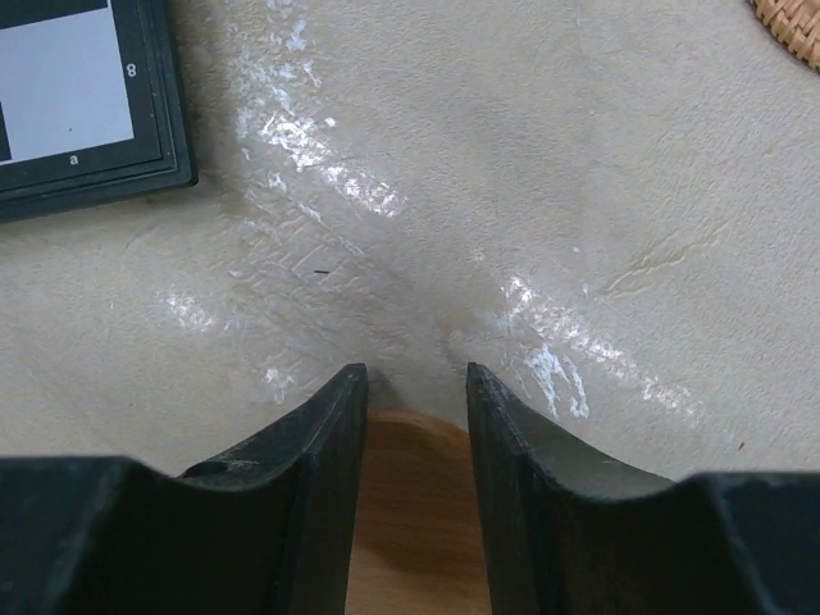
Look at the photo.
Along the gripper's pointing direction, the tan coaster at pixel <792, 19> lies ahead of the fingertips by 6.9 cm.
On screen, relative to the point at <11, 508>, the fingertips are higher.
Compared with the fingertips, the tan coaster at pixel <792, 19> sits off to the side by 10.4 cm right.
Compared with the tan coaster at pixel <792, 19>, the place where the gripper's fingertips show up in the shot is lower.
